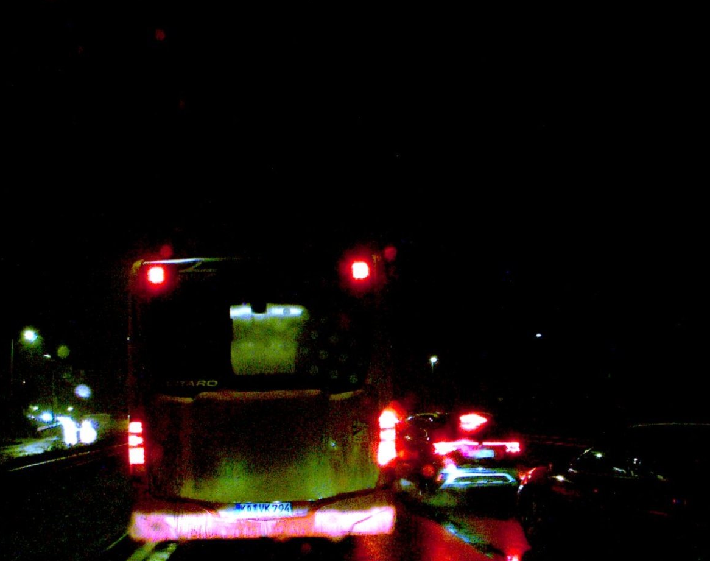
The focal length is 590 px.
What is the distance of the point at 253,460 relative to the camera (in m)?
5.19

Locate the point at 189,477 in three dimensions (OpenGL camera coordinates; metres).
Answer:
(-1.52, -1.74, -5.09)

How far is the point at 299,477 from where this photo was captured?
522 cm

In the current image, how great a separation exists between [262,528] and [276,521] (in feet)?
0.49

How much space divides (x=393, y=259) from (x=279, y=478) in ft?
7.44

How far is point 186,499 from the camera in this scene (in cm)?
504

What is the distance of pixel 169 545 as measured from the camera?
4.90 m

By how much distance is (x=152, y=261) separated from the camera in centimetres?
556

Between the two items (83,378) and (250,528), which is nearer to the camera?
(250,528)

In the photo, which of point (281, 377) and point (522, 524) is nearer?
point (281, 377)

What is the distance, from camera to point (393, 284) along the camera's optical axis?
5813 mm

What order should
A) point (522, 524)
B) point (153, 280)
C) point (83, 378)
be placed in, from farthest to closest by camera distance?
point (83, 378), point (522, 524), point (153, 280)

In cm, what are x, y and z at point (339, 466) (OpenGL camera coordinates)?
(-13, -166, -528)

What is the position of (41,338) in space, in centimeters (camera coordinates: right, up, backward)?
(-3412, -572, -6105)

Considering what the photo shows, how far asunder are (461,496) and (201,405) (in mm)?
6125

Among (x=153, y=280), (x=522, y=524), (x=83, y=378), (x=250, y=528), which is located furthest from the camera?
(x=83, y=378)

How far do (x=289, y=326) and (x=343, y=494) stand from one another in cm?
162

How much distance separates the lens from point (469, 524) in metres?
7.80

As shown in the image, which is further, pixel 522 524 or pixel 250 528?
pixel 522 524

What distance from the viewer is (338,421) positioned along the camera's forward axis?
5.37 meters

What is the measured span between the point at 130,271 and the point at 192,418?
1.48 metres

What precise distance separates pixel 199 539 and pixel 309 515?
1.05 m

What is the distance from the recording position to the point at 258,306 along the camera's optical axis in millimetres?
5542
